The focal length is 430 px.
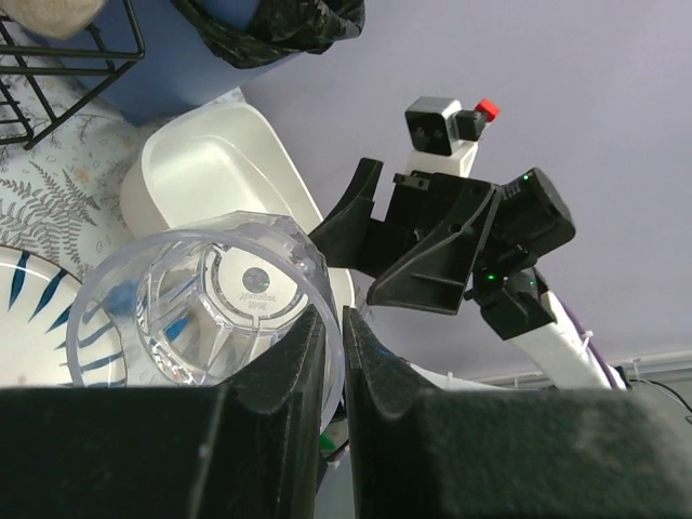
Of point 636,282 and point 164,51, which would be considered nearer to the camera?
point 164,51

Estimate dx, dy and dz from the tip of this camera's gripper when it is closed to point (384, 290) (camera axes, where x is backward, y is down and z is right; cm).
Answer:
(-12.7, -0.1, 3.2)

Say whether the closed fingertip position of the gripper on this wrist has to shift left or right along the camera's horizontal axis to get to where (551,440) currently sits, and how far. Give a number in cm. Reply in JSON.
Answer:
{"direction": "right", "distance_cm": 1.7}

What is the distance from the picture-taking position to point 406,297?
0.29m

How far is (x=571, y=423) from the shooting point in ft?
0.10

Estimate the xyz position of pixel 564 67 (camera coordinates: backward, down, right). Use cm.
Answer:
(-60.8, -28.4, 33.0)

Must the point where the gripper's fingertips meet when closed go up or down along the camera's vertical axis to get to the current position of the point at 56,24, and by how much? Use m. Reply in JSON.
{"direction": "up", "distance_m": 0.166}

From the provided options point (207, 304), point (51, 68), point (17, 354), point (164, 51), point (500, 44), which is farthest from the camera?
point (500, 44)

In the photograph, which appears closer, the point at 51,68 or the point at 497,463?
the point at 497,463

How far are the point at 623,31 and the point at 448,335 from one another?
57.7 cm

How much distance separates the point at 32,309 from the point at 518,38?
26.97 inches

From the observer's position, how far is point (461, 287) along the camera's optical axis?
31.1 centimetres

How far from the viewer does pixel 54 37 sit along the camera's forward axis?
0.886 ft

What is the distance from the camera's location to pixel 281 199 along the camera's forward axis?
658 mm

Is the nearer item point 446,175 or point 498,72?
point 446,175

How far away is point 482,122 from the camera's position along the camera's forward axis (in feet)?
1.10

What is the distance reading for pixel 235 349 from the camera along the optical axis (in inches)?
7.12

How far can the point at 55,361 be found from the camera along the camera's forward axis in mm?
348

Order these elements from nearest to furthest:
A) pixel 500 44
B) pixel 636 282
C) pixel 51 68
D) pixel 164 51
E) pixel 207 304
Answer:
1. pixel 207 304
2. pixel 51 68
3. pixel 164 51
4. pixel 500 44
5. pixel 636 282

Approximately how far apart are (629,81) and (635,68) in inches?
0.66

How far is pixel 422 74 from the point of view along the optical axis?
0.67 m

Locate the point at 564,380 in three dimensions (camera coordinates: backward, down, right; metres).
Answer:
(-0.478, 0.133, 0.259)

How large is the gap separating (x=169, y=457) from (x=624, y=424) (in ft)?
0.11

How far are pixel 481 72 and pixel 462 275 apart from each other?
468 mm

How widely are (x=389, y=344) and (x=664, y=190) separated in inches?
22.15

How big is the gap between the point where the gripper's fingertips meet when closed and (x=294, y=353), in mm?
52

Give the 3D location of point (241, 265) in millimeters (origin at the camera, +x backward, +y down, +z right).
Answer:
(-190, 1, -43)
